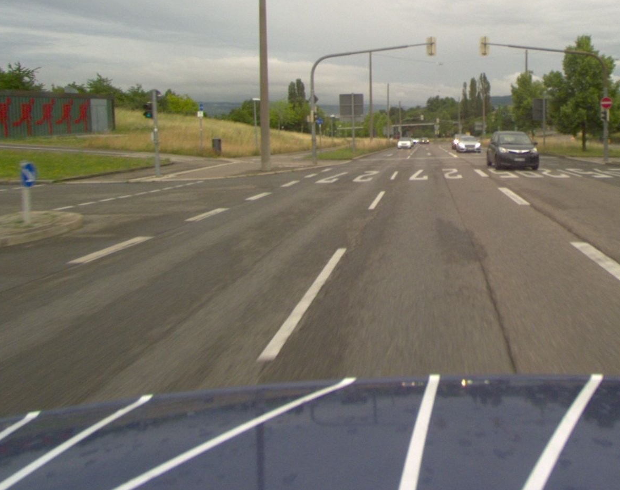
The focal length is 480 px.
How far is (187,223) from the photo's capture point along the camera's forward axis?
1050cm

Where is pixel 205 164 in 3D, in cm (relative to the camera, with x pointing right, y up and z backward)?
(-476, 398, -2510)

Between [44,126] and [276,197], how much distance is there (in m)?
27.7

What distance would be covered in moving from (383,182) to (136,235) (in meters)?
8.45

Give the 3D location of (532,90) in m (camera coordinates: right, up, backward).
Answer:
(22.74, 15.31, -44.20)

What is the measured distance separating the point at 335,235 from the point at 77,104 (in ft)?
117

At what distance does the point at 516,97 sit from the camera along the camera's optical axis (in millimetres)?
44919

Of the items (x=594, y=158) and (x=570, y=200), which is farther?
(x=594, y=158)

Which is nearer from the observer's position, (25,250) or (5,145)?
(25,250)

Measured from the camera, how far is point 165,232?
9.83 meters

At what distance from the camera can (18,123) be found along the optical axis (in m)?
33.8

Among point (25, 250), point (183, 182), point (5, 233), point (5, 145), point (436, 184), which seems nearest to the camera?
point (25, 250)

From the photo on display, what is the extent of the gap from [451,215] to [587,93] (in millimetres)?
26266

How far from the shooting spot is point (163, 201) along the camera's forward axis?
13934 millimetres

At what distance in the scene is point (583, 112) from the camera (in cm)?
2780

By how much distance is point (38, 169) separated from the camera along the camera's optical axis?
20649 millimetres

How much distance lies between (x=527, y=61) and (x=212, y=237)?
5393 centimetres

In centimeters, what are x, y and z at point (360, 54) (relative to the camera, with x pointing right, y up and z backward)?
(254, 966, -2367)

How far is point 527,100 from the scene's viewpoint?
45.2 metres

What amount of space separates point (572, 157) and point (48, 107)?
34.1m

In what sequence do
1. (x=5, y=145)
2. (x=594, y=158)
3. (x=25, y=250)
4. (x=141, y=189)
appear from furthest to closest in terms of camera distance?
(x=5, y=145)
(x=594, y=158)
(x=141, y=189)
(x=25, y=250)

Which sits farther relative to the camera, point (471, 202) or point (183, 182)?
point (183, 182)

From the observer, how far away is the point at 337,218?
9.99 m
